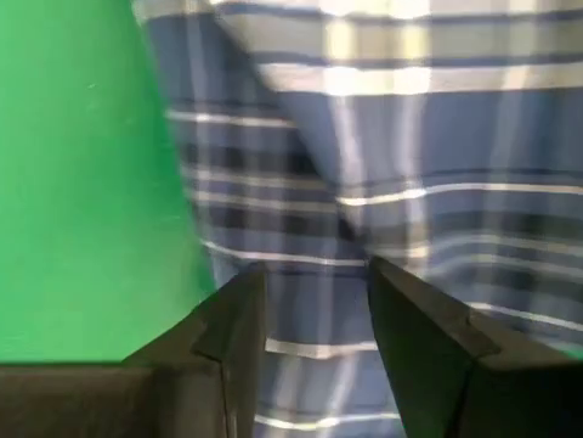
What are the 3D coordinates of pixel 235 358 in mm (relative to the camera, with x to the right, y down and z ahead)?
(-9, 23, 64)

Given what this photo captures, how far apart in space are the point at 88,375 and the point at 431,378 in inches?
2.33

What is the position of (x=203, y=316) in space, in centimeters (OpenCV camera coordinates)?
(-1.6, 1.8, 7.1)

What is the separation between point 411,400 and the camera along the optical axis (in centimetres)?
8.0

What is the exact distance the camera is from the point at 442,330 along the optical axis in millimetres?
67

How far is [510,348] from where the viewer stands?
2.41 inches

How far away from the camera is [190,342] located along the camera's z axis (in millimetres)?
62

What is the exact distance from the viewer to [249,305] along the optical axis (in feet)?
0.251

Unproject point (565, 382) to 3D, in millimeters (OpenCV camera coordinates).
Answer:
(29, 18, 43)

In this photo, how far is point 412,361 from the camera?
0.079 metres

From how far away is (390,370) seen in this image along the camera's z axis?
0.296 feet

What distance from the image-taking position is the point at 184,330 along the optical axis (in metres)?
0.066

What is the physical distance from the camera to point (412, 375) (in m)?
0.079

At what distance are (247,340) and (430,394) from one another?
0.035 m
